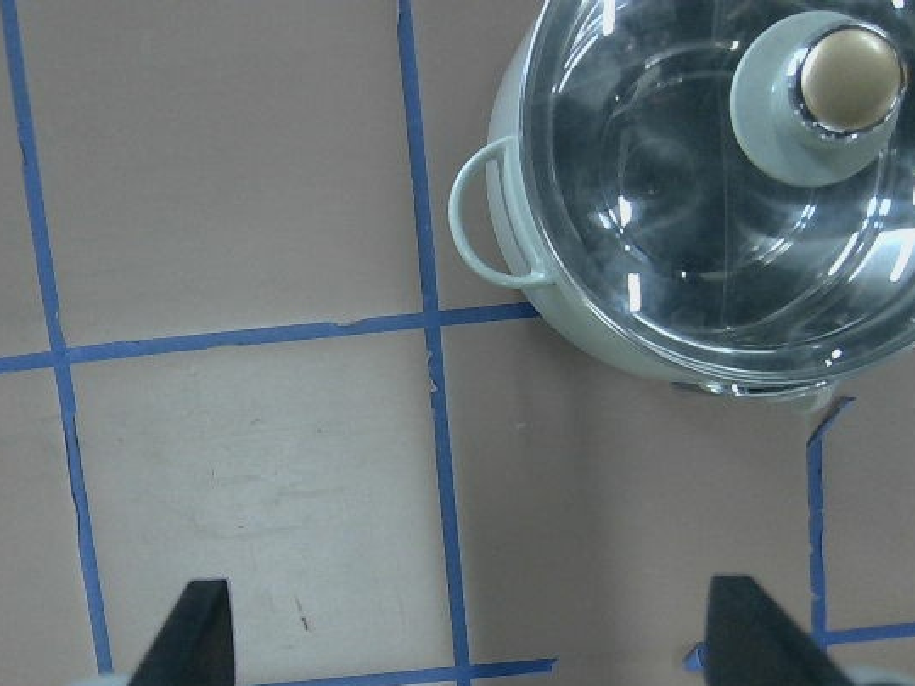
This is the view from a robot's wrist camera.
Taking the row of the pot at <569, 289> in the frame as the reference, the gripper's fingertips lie below it.
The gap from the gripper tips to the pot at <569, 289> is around 227 mm.
